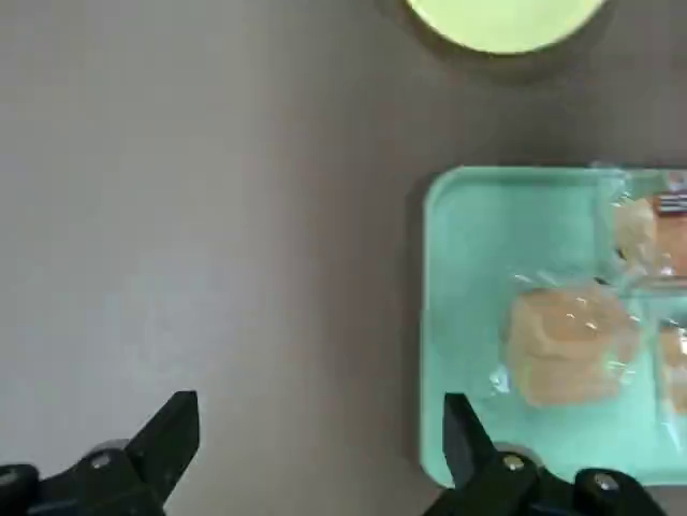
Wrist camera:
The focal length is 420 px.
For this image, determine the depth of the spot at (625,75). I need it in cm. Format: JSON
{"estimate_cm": 33.9}
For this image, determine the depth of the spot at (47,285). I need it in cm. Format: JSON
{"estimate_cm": 33.1}
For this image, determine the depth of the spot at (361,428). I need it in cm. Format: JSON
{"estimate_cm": 34.9}
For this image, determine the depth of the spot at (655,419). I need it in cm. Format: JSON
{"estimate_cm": 35.5}
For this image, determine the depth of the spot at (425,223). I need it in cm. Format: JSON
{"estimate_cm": 33.7}
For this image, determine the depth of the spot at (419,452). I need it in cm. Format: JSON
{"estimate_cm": 35.3}
